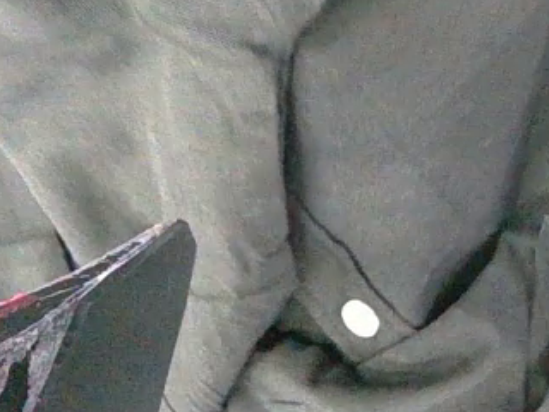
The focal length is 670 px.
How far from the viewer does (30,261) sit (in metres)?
0.28

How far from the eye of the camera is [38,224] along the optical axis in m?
0.28

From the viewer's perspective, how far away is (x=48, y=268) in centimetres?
28.2

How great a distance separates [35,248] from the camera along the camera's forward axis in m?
0.28

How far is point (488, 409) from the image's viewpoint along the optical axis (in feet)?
0.63

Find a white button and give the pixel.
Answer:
(361, 318)

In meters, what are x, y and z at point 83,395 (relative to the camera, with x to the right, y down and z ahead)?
(-0.026, 0.026, 0.100)

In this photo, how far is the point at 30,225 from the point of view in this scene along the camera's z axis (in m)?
0.28

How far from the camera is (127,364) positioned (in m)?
0.12

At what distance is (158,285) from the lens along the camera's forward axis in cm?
13.1
